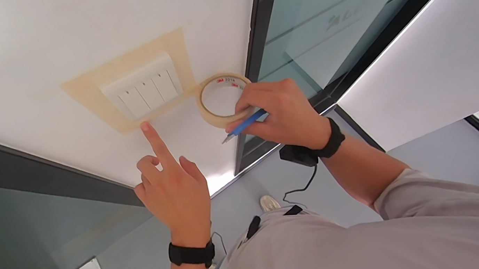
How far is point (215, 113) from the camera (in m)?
0.325
